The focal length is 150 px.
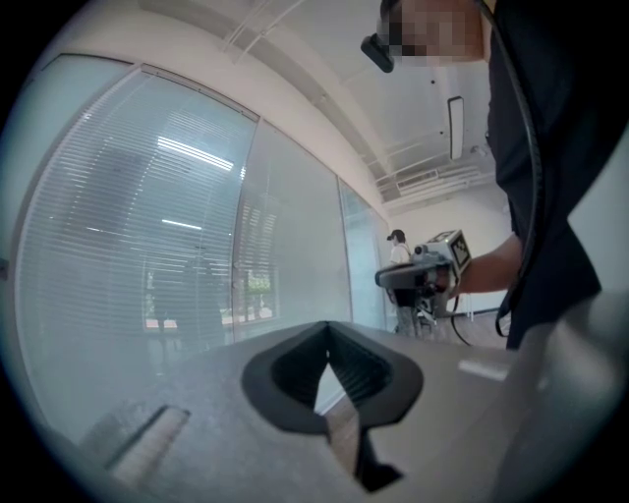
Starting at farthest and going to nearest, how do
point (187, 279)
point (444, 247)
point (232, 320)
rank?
point (232, 320) → point (187, 279) → point (444, 247)

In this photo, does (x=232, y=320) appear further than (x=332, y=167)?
No

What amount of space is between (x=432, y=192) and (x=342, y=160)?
6.444ft

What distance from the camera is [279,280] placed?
32.07 inches

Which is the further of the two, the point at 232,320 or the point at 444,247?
the point at 232,320

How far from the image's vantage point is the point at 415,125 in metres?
1.705

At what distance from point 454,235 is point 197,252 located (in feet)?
2.688

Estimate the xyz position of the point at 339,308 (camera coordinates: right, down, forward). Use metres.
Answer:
(0.169, 0.501, 1.180)

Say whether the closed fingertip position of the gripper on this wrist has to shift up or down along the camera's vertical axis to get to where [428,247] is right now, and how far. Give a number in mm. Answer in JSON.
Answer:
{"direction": "up", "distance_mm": 57}

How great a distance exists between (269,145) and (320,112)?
153.6cm

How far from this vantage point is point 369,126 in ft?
6.204

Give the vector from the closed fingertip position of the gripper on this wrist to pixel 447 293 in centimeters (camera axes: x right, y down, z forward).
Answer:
(21.2, 2.3, 9.2)

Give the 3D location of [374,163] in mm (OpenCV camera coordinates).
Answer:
(1125, -1728, 2664)

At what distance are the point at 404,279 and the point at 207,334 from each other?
2.382ft

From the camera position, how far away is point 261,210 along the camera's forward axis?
81.1cm

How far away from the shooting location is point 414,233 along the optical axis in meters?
2.878

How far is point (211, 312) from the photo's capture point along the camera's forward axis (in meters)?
0.522

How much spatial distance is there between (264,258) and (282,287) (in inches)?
7.57

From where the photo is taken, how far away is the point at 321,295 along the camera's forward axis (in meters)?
1.054

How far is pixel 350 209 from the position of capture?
168.5 cm

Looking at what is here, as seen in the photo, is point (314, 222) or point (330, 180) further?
point (330, 180)

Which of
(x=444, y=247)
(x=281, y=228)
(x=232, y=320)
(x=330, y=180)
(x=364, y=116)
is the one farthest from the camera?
(x=364, y=116)

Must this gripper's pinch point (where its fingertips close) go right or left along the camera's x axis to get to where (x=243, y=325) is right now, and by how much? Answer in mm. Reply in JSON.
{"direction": "left", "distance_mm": 363}

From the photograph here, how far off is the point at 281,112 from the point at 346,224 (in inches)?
50.35

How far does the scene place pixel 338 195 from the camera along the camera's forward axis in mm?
1535

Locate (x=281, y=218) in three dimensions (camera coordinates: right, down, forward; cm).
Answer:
(-23.7, -19.2, 91.2)

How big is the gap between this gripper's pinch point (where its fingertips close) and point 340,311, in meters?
1.186
